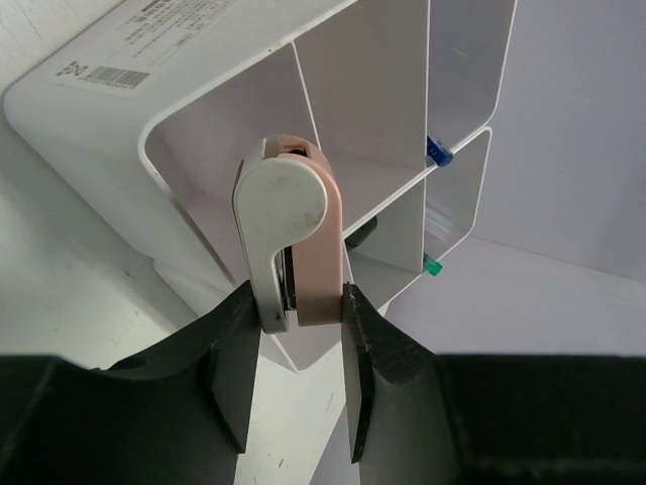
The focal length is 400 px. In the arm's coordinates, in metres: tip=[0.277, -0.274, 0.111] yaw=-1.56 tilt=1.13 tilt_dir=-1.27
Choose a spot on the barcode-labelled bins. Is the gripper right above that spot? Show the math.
Barcode-labelled bins: pixel (90, 126)
Where the gripper would land: (148, 238)
Gap right in the image ≈ -0.028 m
Gap up in the image ≈ 0.064 m
Image right, in the arm's axes = (cos(yaw), sin(yaw)) = (cos(-1.56), sin(-1.56)) = (0.011, -1.000)
Image up, in the arm's axes = (-sin(yaw), cos(yaw)) = (1.000, 0.011)
Move = gap right × image right + gap up × image up = -0.028 × (0.011, -1.000) + 0.064 × (1.000, 0.011) = (0.064, 0.029) m
Target = tip + move = (0.277, -0.274) + (0.064, 0.029) = (0.341, -0.245) m
Length of the move = √(0.064² + 0.029²) = 0.070 m
Lined up (within 0.02 m)? 0.070 ≥ 0.02, so no
